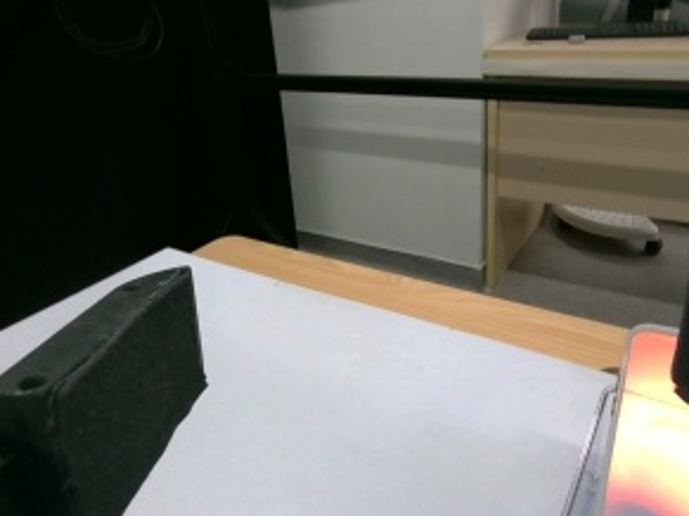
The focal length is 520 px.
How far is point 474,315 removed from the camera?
517mm

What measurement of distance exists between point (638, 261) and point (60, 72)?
184.2 cm

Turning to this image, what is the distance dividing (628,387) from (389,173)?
1.465 metres

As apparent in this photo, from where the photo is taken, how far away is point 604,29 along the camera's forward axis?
1373 millimetres

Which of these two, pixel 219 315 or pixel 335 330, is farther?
pixel 219 315

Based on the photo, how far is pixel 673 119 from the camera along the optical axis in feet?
3.790

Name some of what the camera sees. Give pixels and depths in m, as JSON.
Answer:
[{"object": "phone", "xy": [673, 455], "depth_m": 0.248}]

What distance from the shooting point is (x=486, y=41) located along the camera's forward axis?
4.413 ft

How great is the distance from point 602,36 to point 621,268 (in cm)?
77.5

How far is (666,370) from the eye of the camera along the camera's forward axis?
0.877 ft

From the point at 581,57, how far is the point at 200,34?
39.97 inches

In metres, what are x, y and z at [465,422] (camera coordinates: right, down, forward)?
(0.088, 0.120, 0.367)

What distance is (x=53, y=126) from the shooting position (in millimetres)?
1356

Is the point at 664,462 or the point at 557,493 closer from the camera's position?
the point at 664,462

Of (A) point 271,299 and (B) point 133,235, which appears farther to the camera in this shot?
(B) point 133,235

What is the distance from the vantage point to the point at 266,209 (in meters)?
1.703

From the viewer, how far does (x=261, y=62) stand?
4.767 ft

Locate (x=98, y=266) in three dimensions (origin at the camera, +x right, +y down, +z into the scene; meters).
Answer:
(-0.692, 0.023, 1.518)
